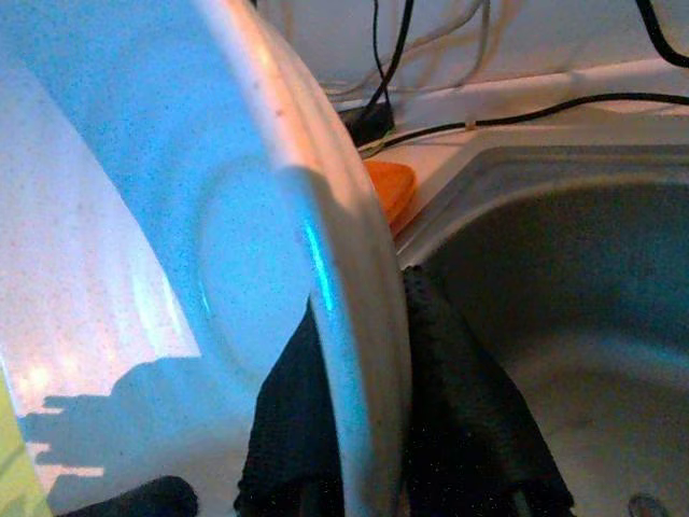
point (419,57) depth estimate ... 45 centimeters
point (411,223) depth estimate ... 36 centimeters
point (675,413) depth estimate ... 34 centimeters
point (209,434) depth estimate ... 15 centimeters
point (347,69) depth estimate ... 52 centimeters
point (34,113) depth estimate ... 13 centimeters
